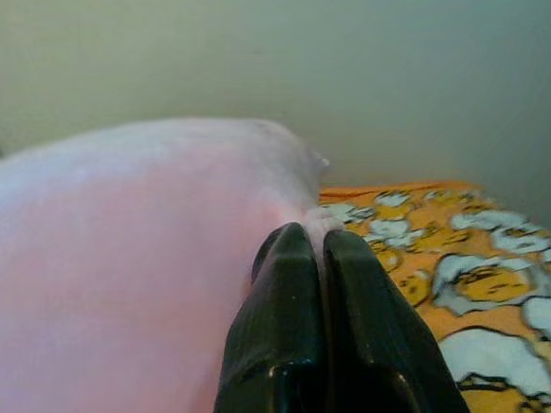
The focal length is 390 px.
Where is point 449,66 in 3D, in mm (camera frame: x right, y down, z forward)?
(395, -318, 865)

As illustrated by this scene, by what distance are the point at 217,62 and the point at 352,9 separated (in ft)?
1.048

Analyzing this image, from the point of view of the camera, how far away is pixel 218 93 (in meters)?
0.933

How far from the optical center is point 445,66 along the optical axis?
2.839 ft

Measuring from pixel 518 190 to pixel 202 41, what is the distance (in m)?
0.939

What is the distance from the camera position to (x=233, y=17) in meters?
0.839

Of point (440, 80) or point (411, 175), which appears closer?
point (440, 80)

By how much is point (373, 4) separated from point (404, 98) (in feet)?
0.731

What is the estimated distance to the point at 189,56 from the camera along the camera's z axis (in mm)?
886

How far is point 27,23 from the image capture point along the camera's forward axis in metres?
0.859

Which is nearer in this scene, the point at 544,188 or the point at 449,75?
the point at 449,75

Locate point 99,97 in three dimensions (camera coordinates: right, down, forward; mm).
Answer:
(-428, -266, 945)

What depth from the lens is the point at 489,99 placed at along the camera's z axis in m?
0.900

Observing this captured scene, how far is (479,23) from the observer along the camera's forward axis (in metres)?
0.820

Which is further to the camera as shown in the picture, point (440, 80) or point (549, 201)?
point (549, 201)

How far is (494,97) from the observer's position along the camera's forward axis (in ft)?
2.942

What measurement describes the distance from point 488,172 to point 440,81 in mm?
326

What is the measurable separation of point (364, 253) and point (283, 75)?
875 mm

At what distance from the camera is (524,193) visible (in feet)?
3.558

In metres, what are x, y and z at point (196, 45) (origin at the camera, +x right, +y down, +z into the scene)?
(-0.177, -0.362, 0.872)

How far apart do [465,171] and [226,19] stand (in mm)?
731
